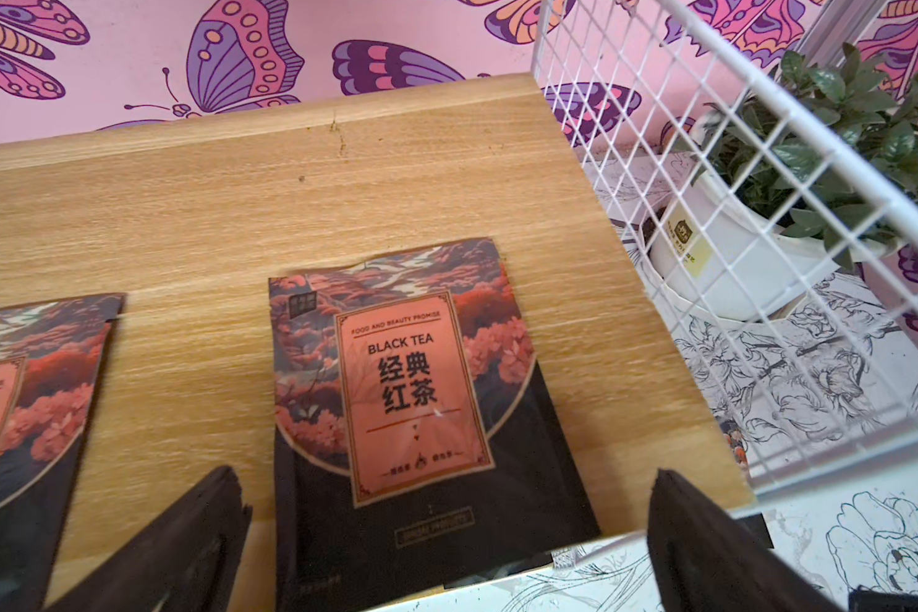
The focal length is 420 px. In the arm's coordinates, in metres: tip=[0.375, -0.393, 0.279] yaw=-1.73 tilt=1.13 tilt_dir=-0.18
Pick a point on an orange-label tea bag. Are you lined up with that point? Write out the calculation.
Orange-label tea bag: at (414, 421)
Spot straight below the gripper: (446, 499)
Gap right in the picture: about -0.009 m
Gap up in the picture: about 0.017 m
Picture right, in the arm's axes = (cos(yaw), sin(yaw)) = (cos(-1.73), sin(-1.73)) = (-0.159, -0.987)
Picture up, in the arm's axes = (-sin(yaw), cos(yaw)) = (0.987, -0.159)
Move = gap right * picture right + gap up * picture up = -0.009 * (-0.159, -0.987) + 0.017 * (0.987, -0.159) = (0.018, 0.006) m
Goal = tip + move = (0.375, -0.393) + (0.018, 0.006) = (0.393, -0.387) m
Distance to move = sqrt(0.018^2 + 0.006^2) = 0.019 m
Lined up (within 0.02 m)? 0.019 < 0.02, so yes
